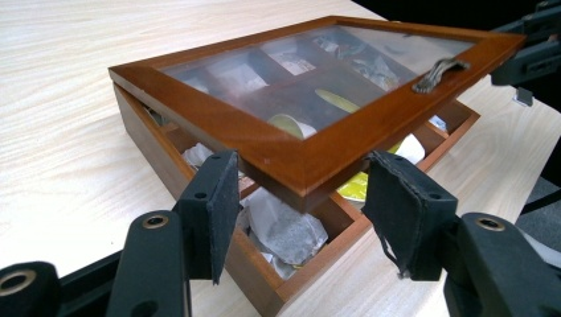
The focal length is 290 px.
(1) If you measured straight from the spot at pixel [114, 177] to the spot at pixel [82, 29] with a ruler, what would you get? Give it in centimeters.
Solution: Somewhere around 23.4 centimeters.
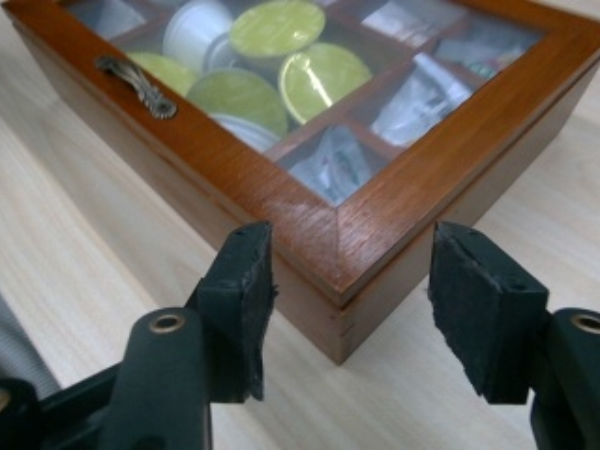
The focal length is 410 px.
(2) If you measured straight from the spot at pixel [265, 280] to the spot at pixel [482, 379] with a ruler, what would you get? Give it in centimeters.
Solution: Somewhere around 4.7 centimeters.
